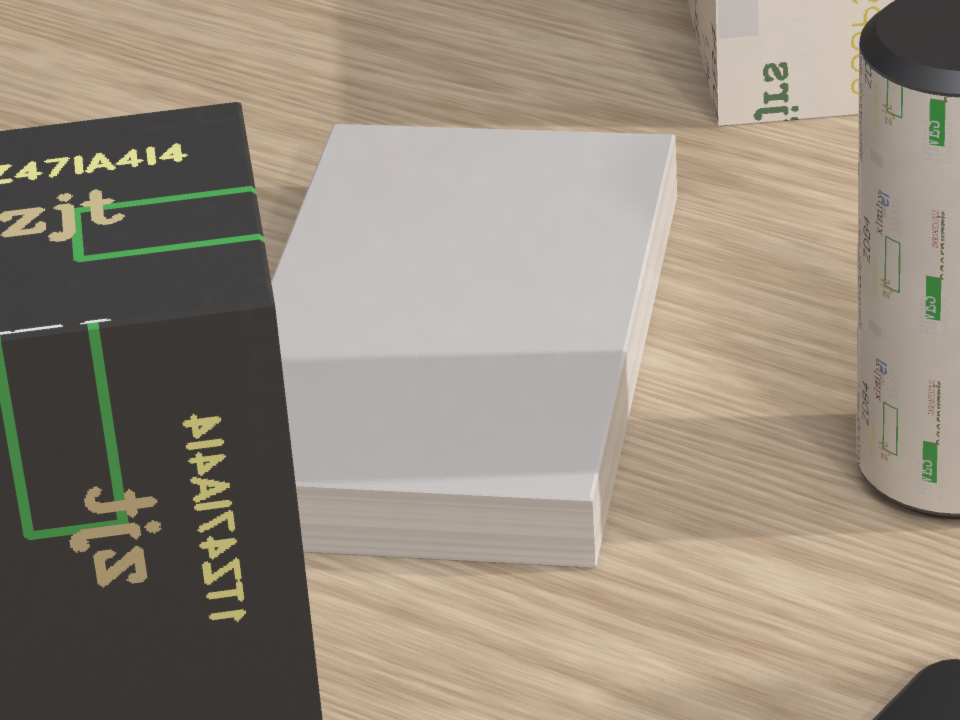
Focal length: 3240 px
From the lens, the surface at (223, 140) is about 58 centimetres away.
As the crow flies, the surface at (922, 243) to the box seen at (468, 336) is 15 centimetres.
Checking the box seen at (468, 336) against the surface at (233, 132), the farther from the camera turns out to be the box seen at (468, 336).
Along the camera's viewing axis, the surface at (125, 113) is 105 centimetres out.
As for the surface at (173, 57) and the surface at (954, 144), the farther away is the surface at (173, 57).
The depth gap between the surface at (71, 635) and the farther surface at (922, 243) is 23 centimetres.
